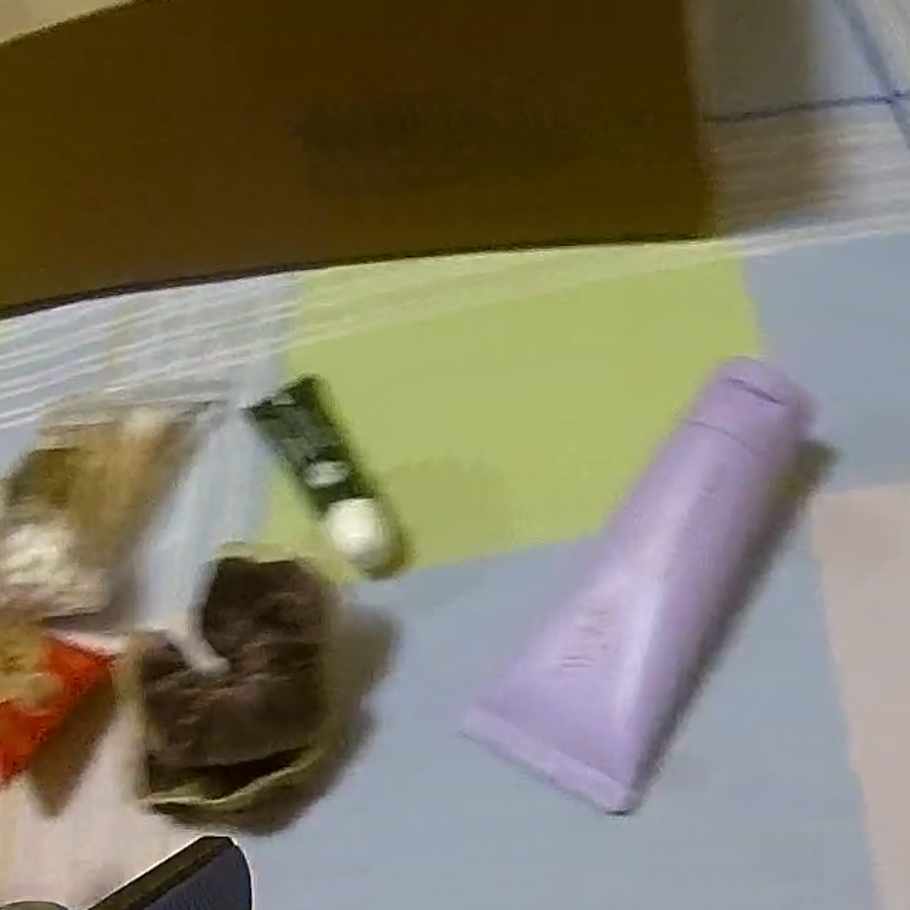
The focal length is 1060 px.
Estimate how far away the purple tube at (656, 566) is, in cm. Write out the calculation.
Actual span ~ 11.2 cm
Endpoints: (542, 775), (768, 364)
Apparent span = sqrt((768 - 542)**2 + (775 - 364)**2) = 469 px
Distance from the camera = focal length * actual span / apparent span = 1060 * 11.2 / 469 = 25.3 cm
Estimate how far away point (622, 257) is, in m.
0.325
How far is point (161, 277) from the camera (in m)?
0.358
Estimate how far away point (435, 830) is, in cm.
23.6
